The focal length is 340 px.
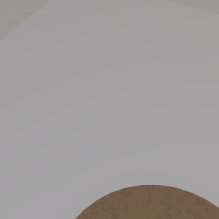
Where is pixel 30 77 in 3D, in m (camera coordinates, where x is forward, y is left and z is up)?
(0.246, 0.057, 0.023)

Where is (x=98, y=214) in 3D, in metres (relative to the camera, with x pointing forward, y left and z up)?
(0.172, 0.006, -0.053)

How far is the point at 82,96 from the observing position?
232 mm

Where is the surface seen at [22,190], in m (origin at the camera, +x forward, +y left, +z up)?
(0.187, 0.048, -0.044)

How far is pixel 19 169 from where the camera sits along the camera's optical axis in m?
0.20

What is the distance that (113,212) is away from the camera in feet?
0.57

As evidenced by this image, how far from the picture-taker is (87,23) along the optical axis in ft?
0.94

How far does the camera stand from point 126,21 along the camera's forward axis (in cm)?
28.9

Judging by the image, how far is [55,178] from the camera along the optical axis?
7.53 inches

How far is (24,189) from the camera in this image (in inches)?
7.37

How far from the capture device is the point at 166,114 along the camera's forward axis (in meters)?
0.22

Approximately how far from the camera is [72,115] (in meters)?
0.22
